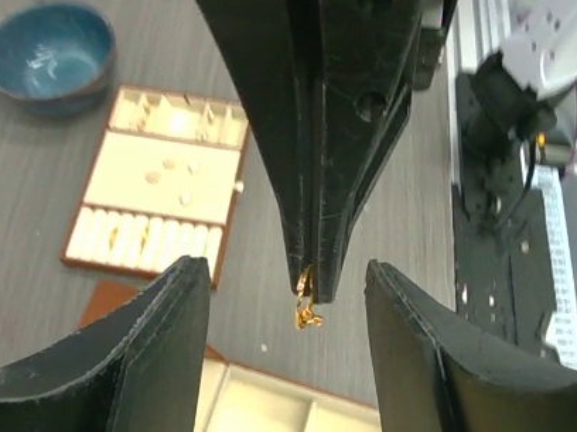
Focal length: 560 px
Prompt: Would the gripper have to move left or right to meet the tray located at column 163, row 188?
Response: left

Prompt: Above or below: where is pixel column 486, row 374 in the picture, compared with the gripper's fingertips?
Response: below

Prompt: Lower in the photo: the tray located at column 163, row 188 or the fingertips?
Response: the fingertips

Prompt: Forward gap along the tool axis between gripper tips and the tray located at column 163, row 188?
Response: 299 mm

